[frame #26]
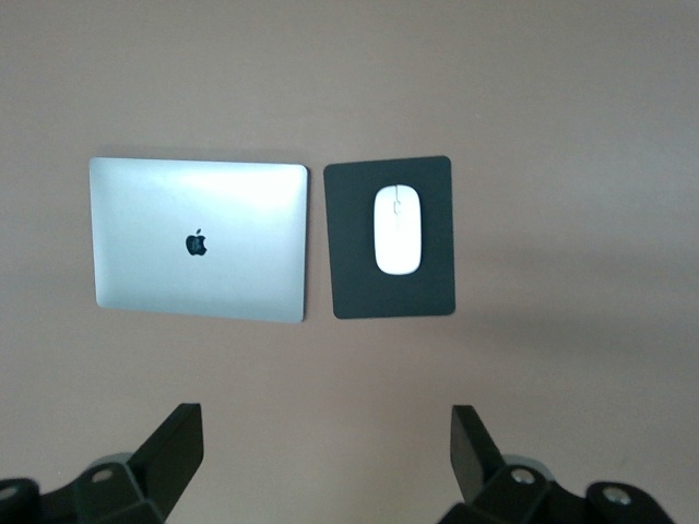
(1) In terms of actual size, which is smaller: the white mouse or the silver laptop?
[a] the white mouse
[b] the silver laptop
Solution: a
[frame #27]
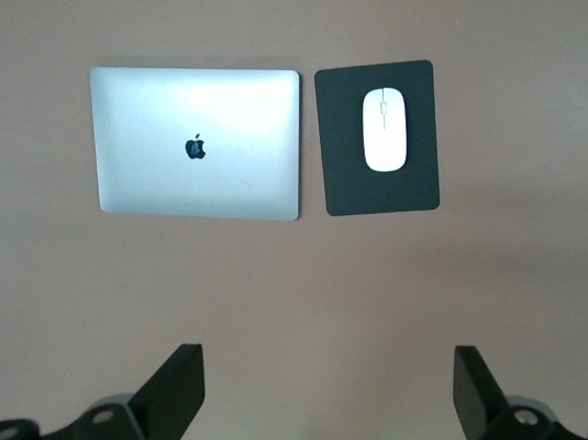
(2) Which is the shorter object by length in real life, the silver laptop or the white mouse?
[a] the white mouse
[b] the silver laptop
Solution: a
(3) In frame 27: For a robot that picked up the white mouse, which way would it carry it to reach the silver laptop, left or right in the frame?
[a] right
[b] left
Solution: b
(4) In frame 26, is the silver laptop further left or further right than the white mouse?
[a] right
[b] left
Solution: b
